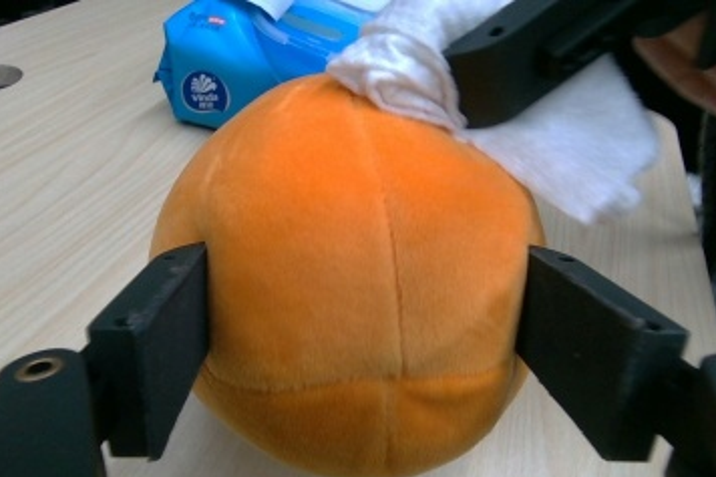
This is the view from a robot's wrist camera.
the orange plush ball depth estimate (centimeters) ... 7.7
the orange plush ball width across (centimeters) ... 8.9
